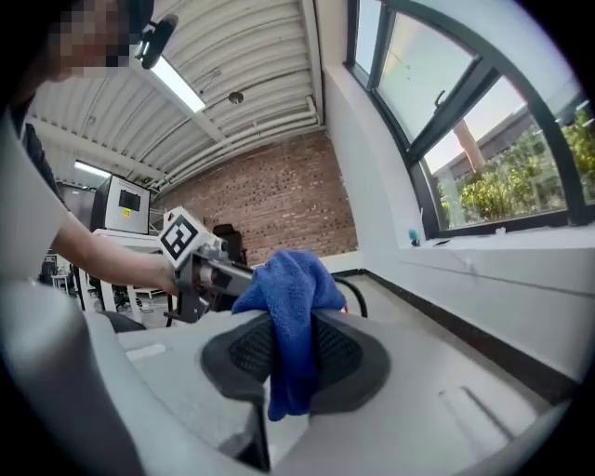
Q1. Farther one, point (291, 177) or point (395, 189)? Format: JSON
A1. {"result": "point (291, 177)"}

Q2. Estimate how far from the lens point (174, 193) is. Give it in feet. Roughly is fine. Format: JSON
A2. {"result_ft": 9}

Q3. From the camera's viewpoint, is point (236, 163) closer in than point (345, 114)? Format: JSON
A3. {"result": false}

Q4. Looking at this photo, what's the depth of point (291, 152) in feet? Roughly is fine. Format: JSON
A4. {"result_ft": 7}

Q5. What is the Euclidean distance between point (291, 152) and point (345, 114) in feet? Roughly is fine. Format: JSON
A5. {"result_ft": 4}

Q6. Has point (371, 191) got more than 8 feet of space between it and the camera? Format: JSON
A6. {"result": false}

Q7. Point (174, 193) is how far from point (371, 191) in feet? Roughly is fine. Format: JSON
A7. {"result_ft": 13}

